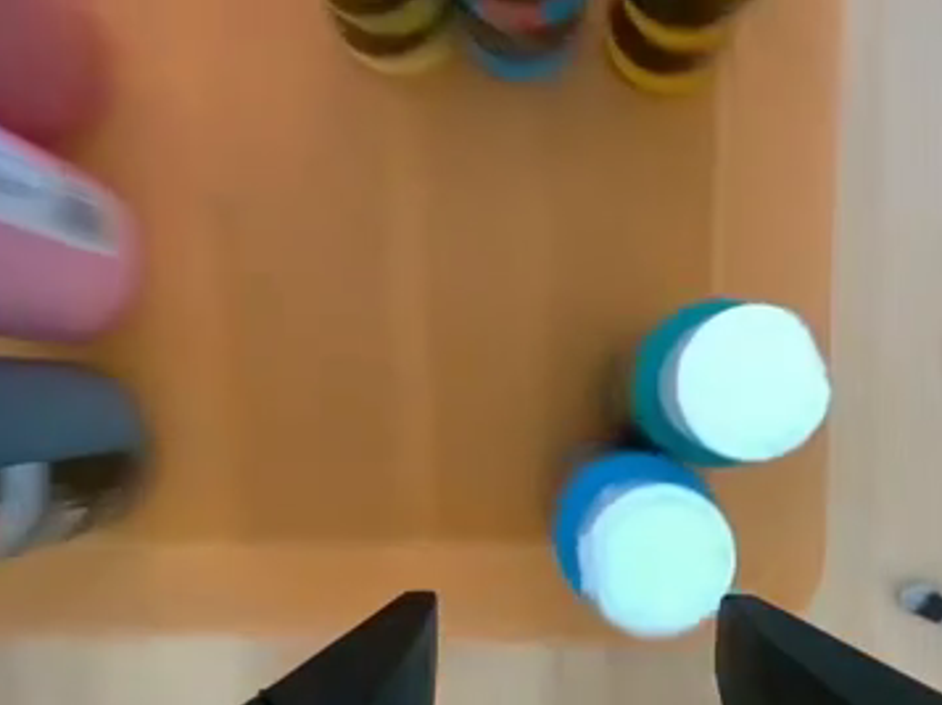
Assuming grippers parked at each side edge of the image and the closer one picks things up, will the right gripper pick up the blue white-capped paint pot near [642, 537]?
yes
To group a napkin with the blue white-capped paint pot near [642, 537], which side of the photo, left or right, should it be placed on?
right
